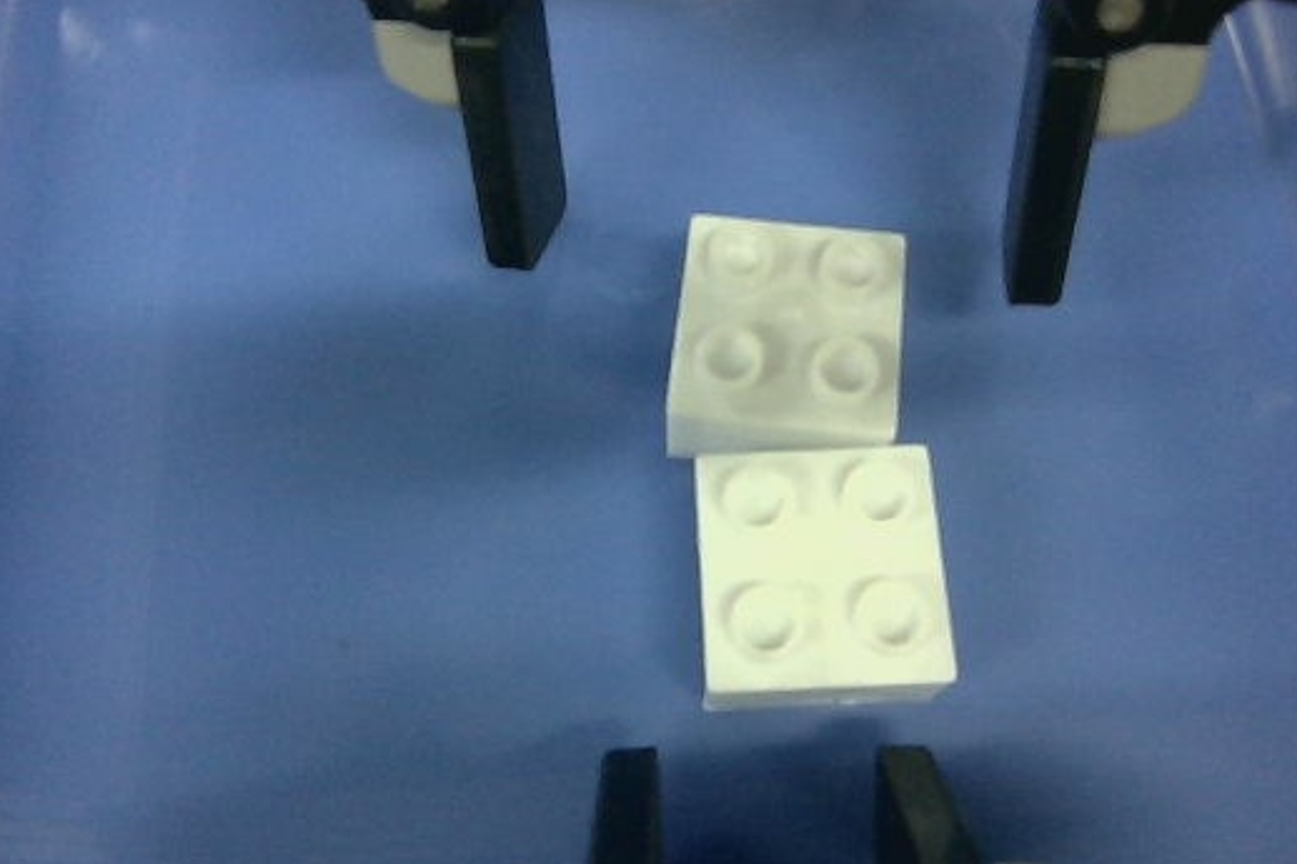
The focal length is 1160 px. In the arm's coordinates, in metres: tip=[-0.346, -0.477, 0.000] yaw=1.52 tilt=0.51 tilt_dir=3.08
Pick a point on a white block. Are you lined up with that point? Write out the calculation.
White block: pixel (789, 316)
Spot straight below the gripper: (767, 819)
Error right in the image: about 0.004 m
Error up in the image: about 0.064 m
Image right, in the arm's axes = (cos(yaw), sin(yaw)) = (cos(1.52), sin(1.52)) = (0.051, 0.999)
Image up, in the arm's axes = (-sin(yaw), cos(yaw)) = (-0.999, 0.051)
Move = error right * image right + error up * image up = 0.004 * (0.051, 0.999) + 0.064 * (-0.999, 0.051) = (-0.064, 0.007) m
Goal = tip + move = (-0.346, -0.477) + (-0.064, 0.007) = (-0.410, -0.470) m
Distance to move = sqrt((-0.064)^2 + 0.007^2) = 0.064 m
Lined up (within 0.02 m)? 0.064 >= 0.02, so no
